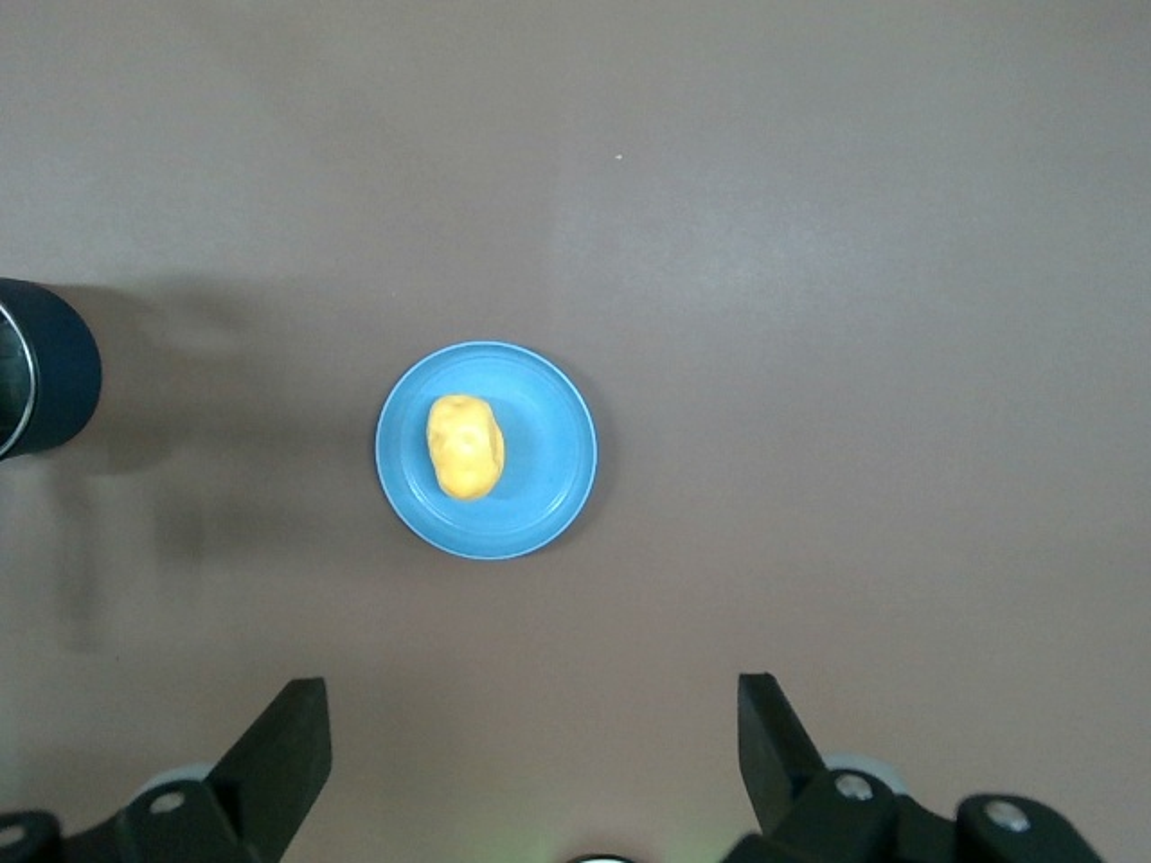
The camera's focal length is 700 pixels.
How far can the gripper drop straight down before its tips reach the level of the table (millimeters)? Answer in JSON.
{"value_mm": 482}

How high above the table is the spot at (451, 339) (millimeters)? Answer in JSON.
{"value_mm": 0}

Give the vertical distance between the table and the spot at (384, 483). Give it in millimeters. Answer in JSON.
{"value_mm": 21}

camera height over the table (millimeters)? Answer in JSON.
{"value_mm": 634}

